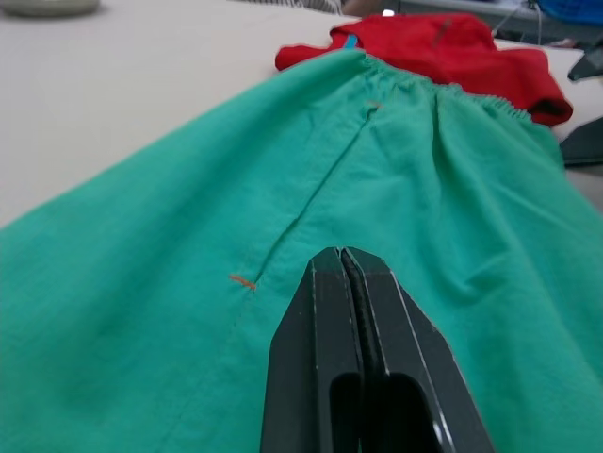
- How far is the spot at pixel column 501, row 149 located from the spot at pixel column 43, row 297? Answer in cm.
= 20.7
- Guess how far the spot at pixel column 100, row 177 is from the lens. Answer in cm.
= 12.9
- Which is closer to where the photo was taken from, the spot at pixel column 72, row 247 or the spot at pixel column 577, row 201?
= spot at pixel column 72, row 247
